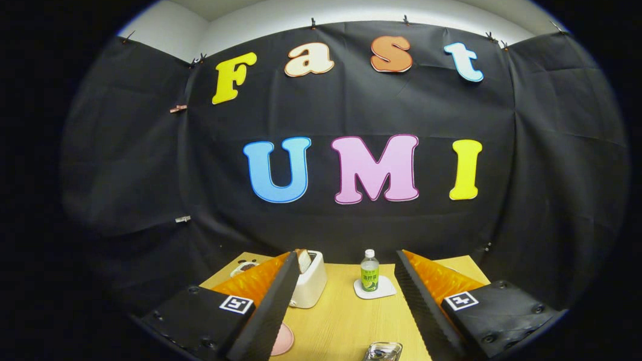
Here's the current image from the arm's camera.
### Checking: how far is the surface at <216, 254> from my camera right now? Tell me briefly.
Looks like 1071 mm.

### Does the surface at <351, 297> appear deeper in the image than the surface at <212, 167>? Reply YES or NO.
NO

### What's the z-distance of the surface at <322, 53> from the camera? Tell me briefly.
I'd say 785 mm.

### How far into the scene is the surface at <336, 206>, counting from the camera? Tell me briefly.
Depth: 860 mm.

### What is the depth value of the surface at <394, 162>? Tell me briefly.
Close to 772 mm.

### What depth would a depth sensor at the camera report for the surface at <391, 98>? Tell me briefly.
Depth: 742 mm.

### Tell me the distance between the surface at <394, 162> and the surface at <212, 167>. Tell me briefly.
About 940 mm.

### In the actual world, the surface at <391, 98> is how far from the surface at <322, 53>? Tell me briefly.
440 mm or so.

